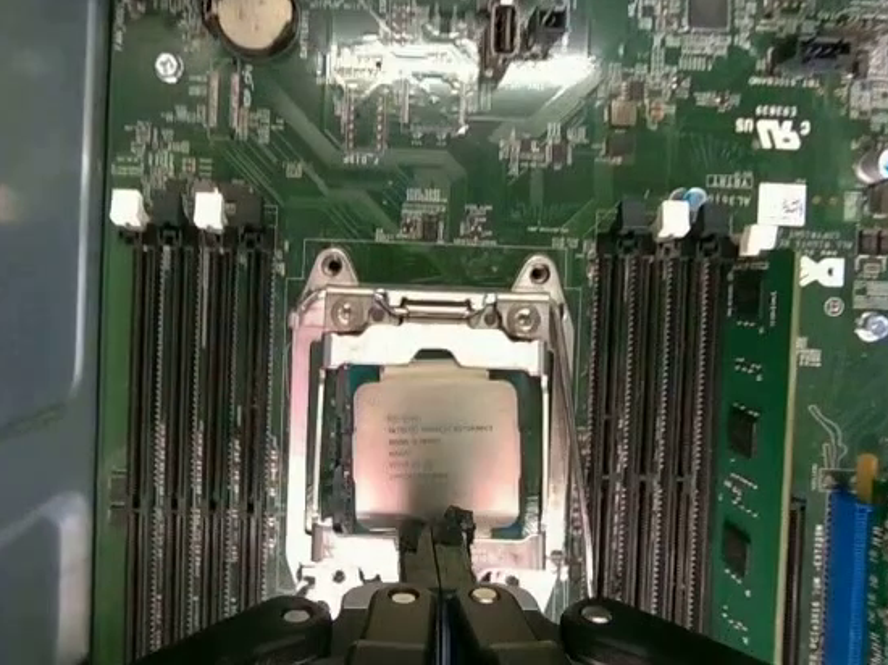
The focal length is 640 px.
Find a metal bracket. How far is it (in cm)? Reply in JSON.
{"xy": [304, 423], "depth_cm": 17.3}
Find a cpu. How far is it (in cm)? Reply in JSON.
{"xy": [438, 446], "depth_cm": 16.7}
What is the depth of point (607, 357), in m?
0.173
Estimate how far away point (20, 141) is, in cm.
13.9
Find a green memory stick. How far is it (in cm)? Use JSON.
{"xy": [743, 439], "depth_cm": 15.7}
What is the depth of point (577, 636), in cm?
10.2
